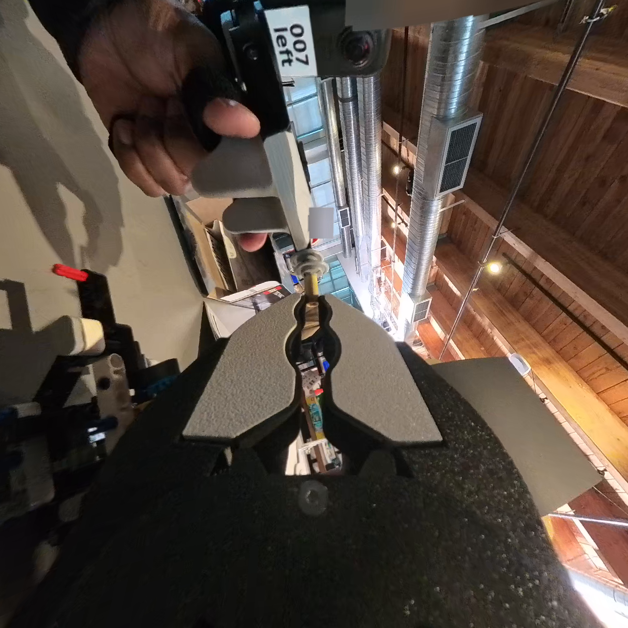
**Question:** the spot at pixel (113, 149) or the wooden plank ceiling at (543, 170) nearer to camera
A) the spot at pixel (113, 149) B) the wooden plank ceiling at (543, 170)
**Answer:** A)

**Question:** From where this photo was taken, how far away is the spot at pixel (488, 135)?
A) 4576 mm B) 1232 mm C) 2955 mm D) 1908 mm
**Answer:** C)

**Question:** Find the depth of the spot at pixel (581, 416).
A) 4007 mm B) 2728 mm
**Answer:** B)

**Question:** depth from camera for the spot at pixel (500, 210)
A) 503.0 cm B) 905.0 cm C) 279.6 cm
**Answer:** C)

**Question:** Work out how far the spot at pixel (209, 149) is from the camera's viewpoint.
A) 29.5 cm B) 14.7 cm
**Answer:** B)

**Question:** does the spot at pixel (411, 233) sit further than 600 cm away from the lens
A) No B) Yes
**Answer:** A)

